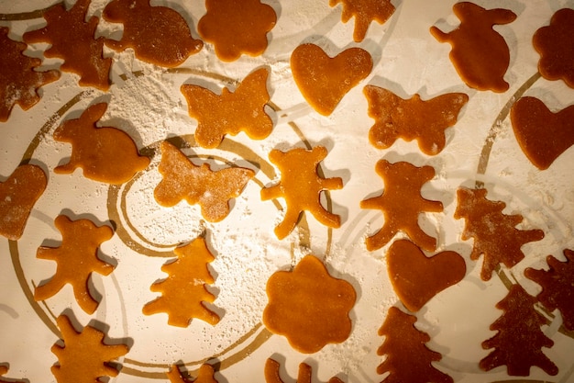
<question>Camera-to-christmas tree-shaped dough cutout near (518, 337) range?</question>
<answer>44.5 centimetres.</answer>
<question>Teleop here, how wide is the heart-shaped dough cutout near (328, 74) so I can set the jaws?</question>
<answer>5.0 centimetres.</answer>
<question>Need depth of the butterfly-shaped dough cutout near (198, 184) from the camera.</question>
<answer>44.3 centimetres.</answer>
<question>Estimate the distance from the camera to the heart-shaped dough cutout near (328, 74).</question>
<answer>44.5 centimetres.</answer>
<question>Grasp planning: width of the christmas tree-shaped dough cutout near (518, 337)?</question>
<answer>4.4 centimetres.</answer>
